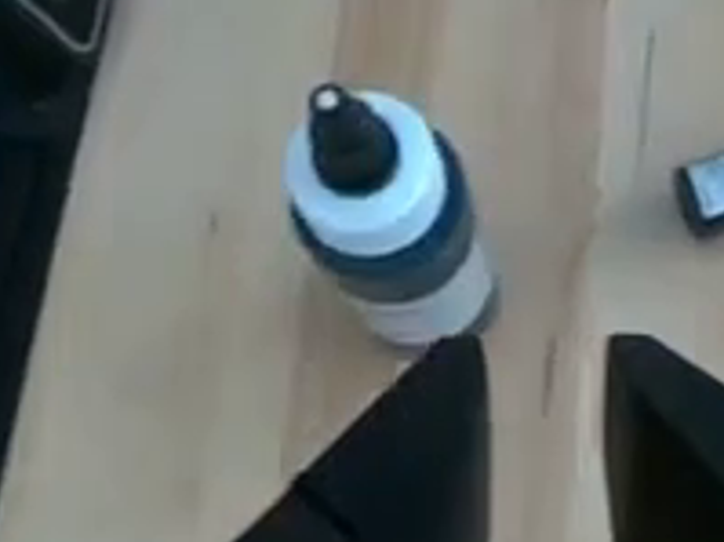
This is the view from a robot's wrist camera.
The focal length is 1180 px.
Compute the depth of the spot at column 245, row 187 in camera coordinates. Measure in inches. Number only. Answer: 13
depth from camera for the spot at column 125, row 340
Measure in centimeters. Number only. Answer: 31
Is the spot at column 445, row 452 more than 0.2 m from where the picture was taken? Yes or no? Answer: no
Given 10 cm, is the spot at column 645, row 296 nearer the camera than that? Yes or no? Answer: no
